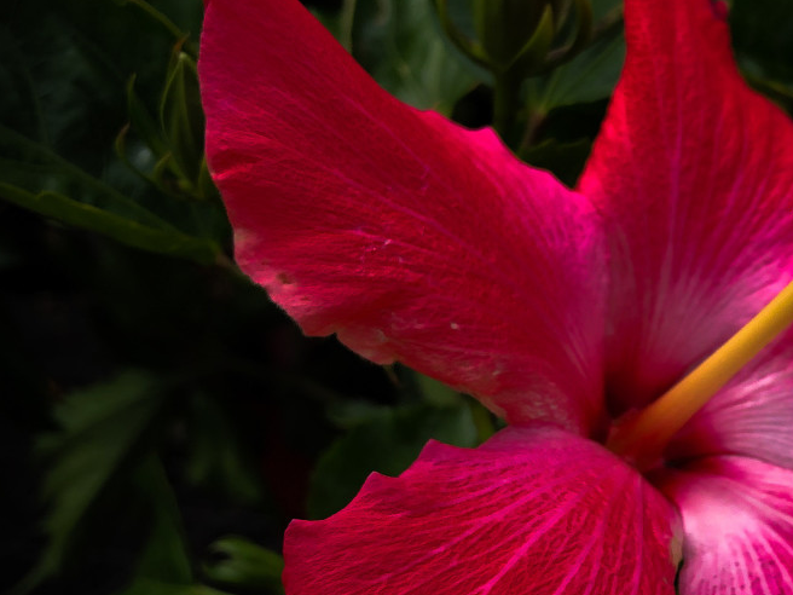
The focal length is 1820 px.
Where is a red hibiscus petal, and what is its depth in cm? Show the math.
Position in the image: (393, 214)
Edge pixels: (203, 30), (598, 406)
Span in pixels = √((598 - 203)² + (406 - 30)²) = 545 px
Actual span ≈ 6.0 cm
Depth = focal length × actual span / span in pixels = 1820 × 6.0 / 545 = 20.0 cm
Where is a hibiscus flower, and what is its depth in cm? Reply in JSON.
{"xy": [641, 486], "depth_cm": 21.2}
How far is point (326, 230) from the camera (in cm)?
19.4
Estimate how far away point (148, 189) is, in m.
0.248
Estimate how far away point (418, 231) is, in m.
0.202
